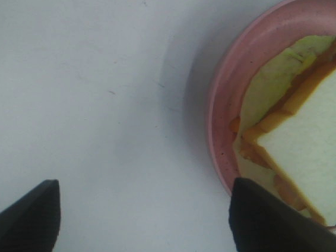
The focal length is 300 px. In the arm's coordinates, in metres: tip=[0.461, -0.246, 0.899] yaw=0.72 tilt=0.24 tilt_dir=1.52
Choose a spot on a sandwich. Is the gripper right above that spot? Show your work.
Sandwich: pixel (306, 141)
Going straight down, the gripper lands at: (113, 127)
Offset right in the image ≈ 0.151 m
Offset up in the image ≈ -0.006 m
Image right, in the arm's axes = (cos(yaw), sin(yaw)) = (cos(0.72), sin(0.72)) = (0.752, 0.659)
Image up, in the arm's axes = (-sin(yaw), cos(yaw)) = (-0.659, 0.752)
Move = offset right · image right + offset up · image up = 0.151 · (0.752, 0.659) + (-0.006) · (-0.659, 0.752) = (0.118, 0.095) m
New position = tip + move = (0.461, -0.246) + (0.118, 0.095) = (0.579, -0.151) m
Length of the move = √(0.118² + 0.095²) = 0.151 m
Lined up (within 0.02 m)? 0.151 ≥ 0.02, so no
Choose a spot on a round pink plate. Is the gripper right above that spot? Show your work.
Round pink plate: pixel (223, 99)
Going straight down, the gripper lands at: (113, 127)
Offset right in the image ≈ 0.100 m
Offset up in the image ≈ 0.024 m
Image right, in the arm's axes = (cos(yaw), sin(yaw)) = (cos(0.72), sin(0.72)) = (0.752, 0.659)
Image up, in the arm's axes = (-sin(yaw), cos(yaw)) = (-0.659, 0.752)
Move = offset right · image right + offset up · image up = 0.100 · (0.752, 0.659) + 0.024 · (-0.659, 0.752) = (0.059, 0.084) m
New position = tip + move = (0.461, -0.246) + (0.059, 0.084) = (0.520, -0.162) m
Length of the move = √(0.059² + 0.084²) = 0.103 m
Lined up (within 0.02 m)? 0.103 ≥ 0.02, so no
